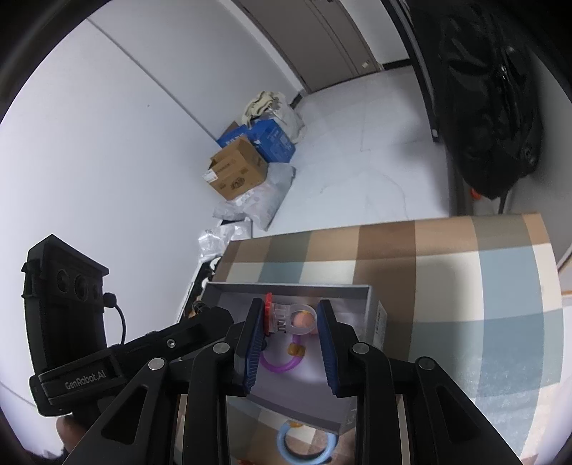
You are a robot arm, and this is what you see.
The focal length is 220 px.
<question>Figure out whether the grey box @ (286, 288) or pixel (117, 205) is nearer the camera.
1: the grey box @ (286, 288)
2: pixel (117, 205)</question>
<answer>1</answer>
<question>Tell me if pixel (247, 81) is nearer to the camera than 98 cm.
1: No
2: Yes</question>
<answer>1</answer>
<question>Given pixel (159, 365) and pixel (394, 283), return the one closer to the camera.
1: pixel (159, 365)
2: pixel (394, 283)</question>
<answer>1</answer>
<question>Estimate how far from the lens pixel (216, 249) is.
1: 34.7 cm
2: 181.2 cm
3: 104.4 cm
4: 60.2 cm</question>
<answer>3</answer>
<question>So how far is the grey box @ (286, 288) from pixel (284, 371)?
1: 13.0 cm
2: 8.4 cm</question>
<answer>2</answer>
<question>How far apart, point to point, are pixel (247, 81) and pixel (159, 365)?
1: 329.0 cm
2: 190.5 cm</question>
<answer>2</answer>
